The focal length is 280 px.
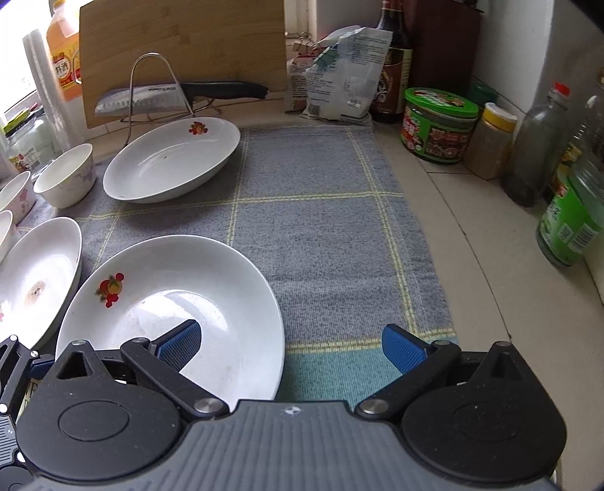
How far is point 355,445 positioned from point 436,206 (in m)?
0.284

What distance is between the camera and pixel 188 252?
211 millimetres

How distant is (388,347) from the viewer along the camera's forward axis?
0.394 ft

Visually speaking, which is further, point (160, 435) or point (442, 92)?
point (442, 92)

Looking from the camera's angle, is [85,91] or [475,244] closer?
[475,244]

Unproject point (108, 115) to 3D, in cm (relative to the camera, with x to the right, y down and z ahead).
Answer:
(-30.3, -23.6, 34.4)

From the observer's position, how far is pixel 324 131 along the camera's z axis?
0.363 metres

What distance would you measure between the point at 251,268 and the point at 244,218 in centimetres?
8.9

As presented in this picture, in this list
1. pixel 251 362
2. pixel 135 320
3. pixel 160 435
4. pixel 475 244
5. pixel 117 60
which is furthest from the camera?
pixel 117 60

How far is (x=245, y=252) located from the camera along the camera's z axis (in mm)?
241

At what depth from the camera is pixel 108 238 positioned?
0.262 metres

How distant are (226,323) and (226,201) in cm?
13.9

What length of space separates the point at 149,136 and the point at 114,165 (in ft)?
0.235

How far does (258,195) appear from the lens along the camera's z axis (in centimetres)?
28.6

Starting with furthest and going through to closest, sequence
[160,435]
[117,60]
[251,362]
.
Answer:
1. [117,60]
2. [251,362]
3. [160,435]

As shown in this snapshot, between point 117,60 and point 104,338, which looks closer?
point 104,338

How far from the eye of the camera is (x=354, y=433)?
4.8cm

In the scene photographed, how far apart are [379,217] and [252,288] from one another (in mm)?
144

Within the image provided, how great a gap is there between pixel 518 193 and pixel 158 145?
0.493 m

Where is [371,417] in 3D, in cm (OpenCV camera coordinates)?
(1.7, 3.5, 5.4)

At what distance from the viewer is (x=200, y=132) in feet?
1.159

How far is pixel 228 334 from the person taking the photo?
191 millimetres

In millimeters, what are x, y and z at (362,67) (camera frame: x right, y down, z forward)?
(95, -262, 312)
